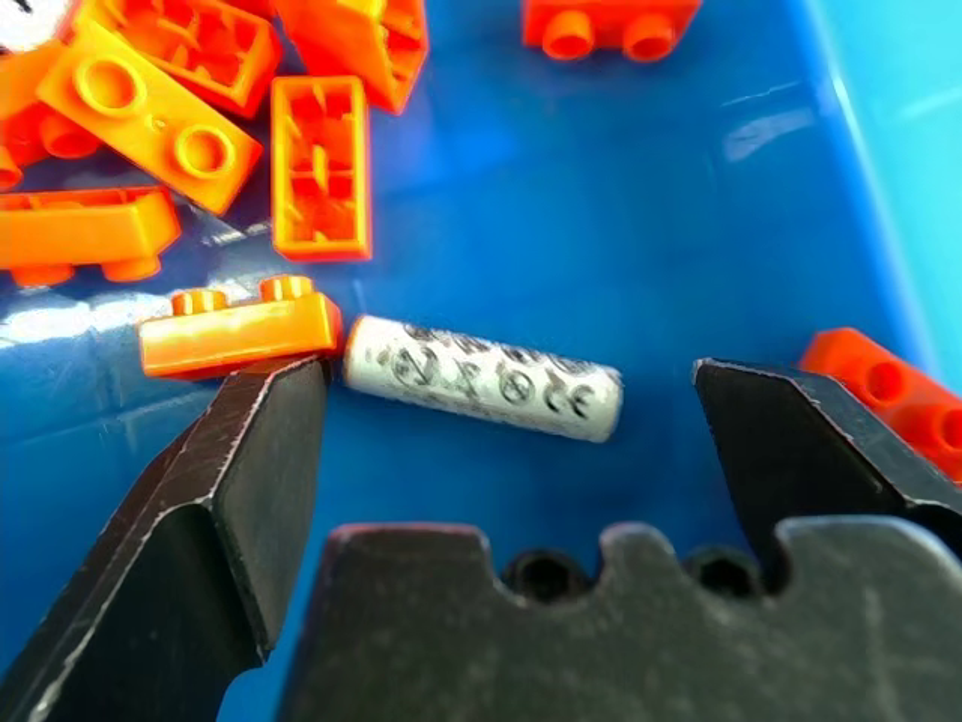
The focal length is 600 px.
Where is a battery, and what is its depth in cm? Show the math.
Position in the image: (426, 367)
Edges: (346, 349), (620, 408)
Apparent span = √((620 - 346)² + (408 - 349)²) = 280 px
Real span ≈ 4.8 cm
Depth = focal length · real span / apparent span = 600 · 4.8 / 280 = 10.3 cm
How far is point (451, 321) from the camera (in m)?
0.115
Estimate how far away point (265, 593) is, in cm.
7.0
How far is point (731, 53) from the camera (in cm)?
11.6
